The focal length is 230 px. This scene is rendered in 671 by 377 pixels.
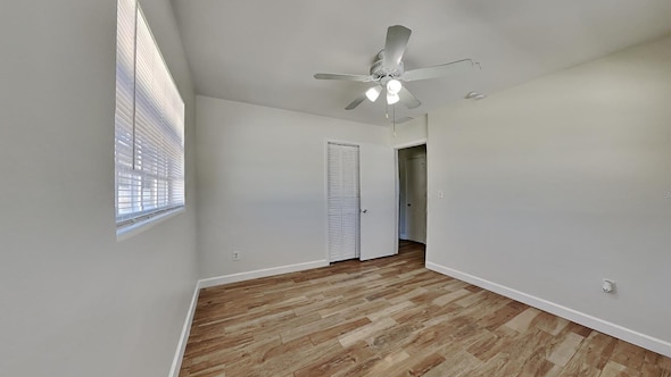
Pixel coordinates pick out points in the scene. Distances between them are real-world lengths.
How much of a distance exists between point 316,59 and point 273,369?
2.42 metres

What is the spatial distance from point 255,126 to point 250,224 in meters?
1.29

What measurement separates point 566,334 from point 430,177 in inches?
83.4

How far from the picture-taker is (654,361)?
1.56 m

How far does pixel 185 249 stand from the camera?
6.32 feet

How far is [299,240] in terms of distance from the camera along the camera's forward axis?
10.8 ft

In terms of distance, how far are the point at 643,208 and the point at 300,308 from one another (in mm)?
2973

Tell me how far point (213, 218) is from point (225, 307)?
106cm

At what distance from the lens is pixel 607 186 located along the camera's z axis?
6.24 ft

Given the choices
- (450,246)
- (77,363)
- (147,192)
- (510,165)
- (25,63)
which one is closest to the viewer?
(25,63)

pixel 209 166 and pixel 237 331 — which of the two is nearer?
pixel 237 331

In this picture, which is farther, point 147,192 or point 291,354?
point 291,354

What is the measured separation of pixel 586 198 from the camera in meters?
2.01

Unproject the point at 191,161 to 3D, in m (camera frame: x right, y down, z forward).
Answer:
(-1.52, -0.27, 2.43)

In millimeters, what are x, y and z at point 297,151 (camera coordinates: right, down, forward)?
(-544, -521, 3303)

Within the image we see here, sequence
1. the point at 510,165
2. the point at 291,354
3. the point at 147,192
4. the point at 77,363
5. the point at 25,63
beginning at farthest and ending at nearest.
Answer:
the point at 510,165
the point at 291,354
the point at 147,192
the point at 77,363
the point at 25,63

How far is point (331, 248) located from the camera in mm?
3586

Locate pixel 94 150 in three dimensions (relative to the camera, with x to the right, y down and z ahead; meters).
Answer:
(-0.65, -0.10, 0.62)

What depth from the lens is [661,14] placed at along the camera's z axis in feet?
4.88

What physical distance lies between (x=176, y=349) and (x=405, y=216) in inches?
190

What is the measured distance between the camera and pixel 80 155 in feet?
1.85

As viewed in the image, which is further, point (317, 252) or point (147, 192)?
point (317, 252)

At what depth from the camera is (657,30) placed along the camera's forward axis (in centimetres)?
162
